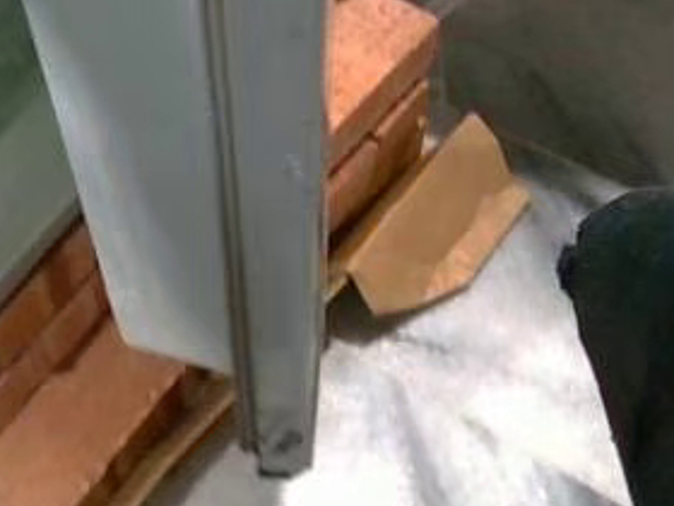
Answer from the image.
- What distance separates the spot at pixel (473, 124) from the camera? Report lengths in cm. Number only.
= 92.2
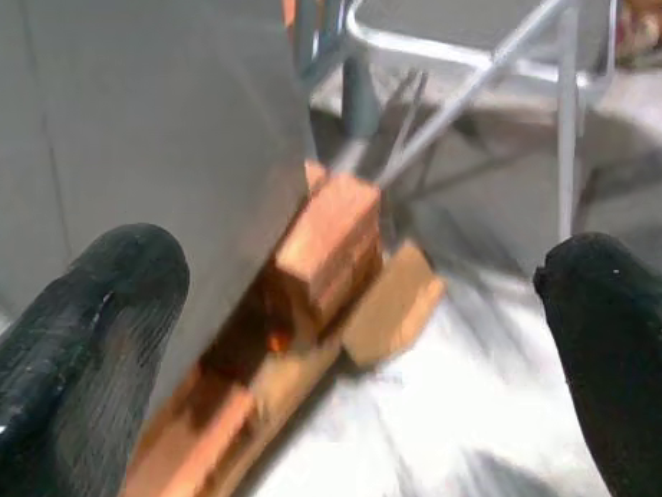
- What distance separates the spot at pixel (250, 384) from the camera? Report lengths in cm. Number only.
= 85.9
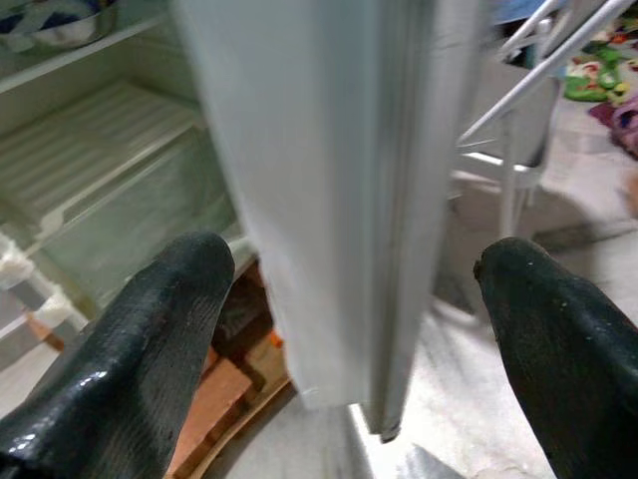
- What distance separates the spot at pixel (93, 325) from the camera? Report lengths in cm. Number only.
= 6.1
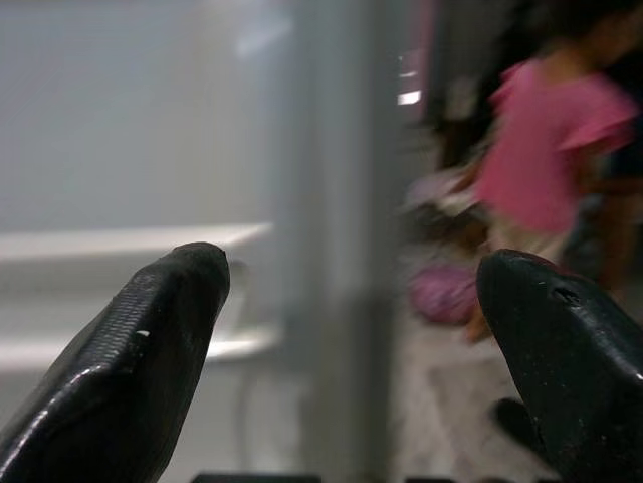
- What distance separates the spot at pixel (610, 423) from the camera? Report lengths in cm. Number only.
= 6.0
